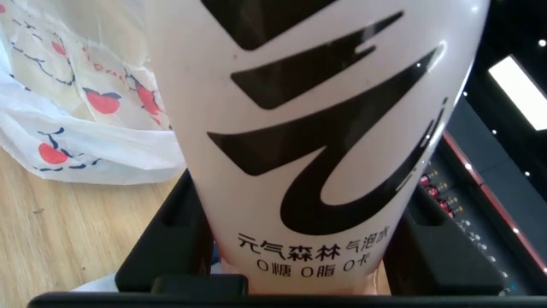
| farther one between point x=65, y=199 and point x=449, y=285 | point x=65, y=199 |
| point x=64, y=97 depth from viewpoint | 23 centimetres |
| point x=44, y=137 depth value | 16 centimetres |
